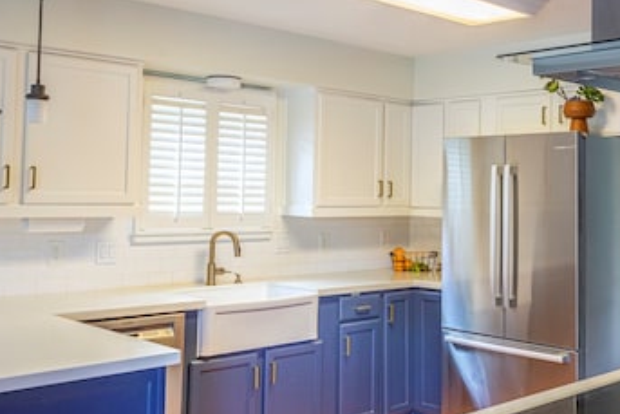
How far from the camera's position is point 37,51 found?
3519mm

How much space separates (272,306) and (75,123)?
1.26 m

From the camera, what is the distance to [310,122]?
467cm

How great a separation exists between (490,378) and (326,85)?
1916 mm

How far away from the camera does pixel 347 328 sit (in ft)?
14.2

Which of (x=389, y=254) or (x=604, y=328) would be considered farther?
(x=389, y=254)

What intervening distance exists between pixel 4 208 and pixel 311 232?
6.62ft

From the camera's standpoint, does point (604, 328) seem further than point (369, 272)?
No

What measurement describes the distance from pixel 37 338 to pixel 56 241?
1213 mm

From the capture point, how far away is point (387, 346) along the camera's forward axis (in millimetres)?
4515

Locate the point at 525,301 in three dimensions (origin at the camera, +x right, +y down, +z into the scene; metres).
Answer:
(1.09, 0.48, 3.94)

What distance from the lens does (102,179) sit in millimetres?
3715

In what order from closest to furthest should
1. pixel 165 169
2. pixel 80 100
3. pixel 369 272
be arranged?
pixel 80 100 < pixel 165 169 < pixel 369 272

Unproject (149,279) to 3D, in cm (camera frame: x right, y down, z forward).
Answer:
(-83, 37, 423)

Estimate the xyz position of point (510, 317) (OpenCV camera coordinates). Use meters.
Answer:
(1.03, 0.56, 4.00)

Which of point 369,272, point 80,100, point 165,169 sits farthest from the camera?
point 369,272

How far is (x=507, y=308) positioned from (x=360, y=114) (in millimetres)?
1556

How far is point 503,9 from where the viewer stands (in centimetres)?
330

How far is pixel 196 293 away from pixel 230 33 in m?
1.39

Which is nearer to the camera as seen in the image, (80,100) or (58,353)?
(58,353)

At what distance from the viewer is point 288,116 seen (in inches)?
191

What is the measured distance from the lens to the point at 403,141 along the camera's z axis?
5.16 m

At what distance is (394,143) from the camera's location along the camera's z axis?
5.09m
